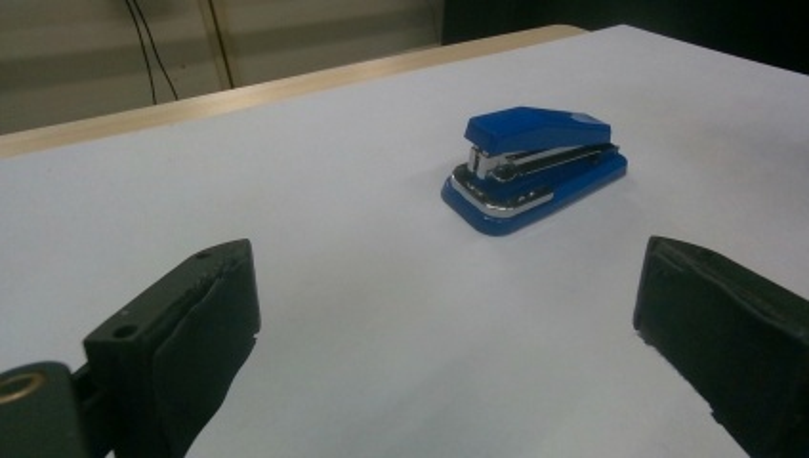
In the real world, how wide is the blue stapler?
Answer: It measures about 6.8 centimeters.
wondering how long the blue stapler is
Answer: About 11.2 centimeters, I think.
Tell me the distance from the camera to the blue stapler.
Answer: Depth: 26.0 centimeters.
